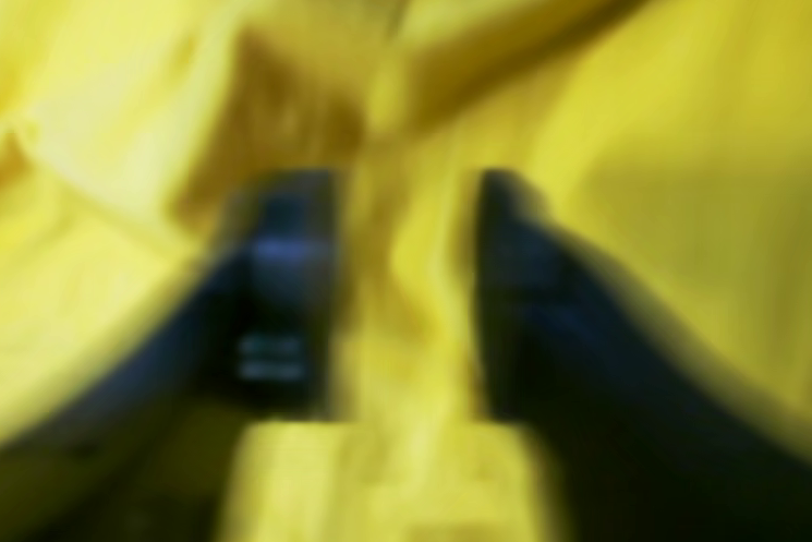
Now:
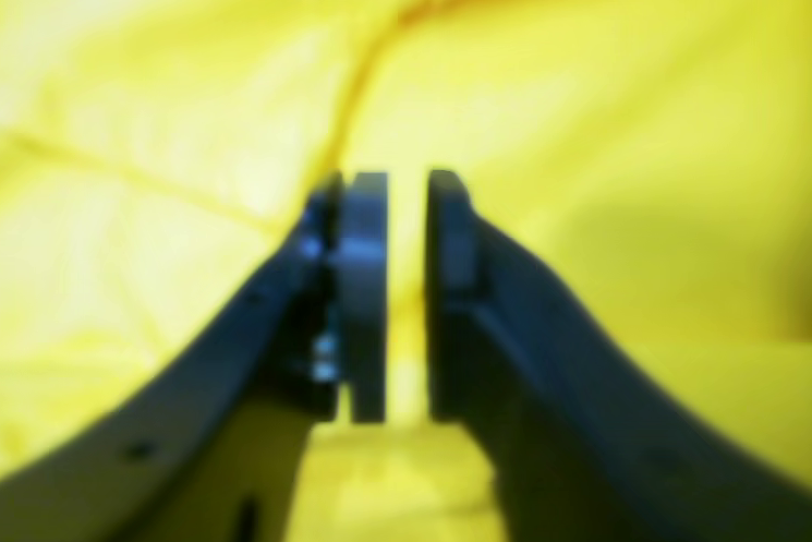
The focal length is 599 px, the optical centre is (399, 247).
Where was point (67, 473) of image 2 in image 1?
on the gripper
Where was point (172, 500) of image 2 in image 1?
on the gripper
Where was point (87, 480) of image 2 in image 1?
on the gripper
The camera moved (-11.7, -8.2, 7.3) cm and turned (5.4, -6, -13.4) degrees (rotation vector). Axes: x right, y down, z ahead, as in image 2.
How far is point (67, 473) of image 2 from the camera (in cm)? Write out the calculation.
Match in image 1: it moves with the camera, so can't triangulate
Depth ≈ 5.5 cm
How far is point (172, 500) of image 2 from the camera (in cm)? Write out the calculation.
Match in image 1: it moves with the camera, so can't triangulate
Depth ≈ 5.3 cm
